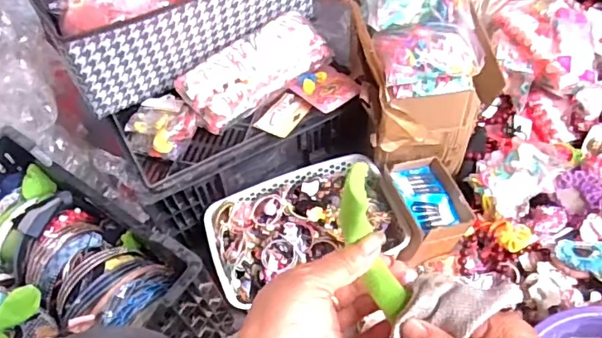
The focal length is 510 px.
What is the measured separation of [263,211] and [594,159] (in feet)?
1.90

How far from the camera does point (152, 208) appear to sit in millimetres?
774

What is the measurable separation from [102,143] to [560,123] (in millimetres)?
921

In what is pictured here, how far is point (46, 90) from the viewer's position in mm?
858

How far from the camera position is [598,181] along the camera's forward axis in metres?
0.86

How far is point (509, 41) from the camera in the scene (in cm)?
102.1

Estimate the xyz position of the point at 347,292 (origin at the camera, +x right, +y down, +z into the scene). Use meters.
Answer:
(0.033, 0.087, 0.355)

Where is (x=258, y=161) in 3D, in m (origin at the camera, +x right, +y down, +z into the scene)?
(-0.070, -0.011, 0.832)

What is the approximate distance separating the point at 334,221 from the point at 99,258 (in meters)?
0.35

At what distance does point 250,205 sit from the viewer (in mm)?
827

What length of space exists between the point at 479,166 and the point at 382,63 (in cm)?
31.8

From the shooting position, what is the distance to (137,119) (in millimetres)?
779

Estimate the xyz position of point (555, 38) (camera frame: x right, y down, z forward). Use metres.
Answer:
(0.487, -0.249, 0.977)

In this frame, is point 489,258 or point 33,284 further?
point 489,258

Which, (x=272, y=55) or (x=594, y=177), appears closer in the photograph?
(x=272, y=55)

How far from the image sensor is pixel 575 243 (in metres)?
0.82

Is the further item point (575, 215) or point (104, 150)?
point (104, 150)

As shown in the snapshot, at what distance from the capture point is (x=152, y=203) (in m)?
0.75

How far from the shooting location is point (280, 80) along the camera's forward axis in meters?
0.78

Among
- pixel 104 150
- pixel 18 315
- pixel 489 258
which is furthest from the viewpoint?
pixel 104 150

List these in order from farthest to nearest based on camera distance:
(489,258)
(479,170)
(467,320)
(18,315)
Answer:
(479,170)
(489,258)
(18,315)
(467,320)

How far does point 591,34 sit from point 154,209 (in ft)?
2.95

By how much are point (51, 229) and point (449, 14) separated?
0.63 meters
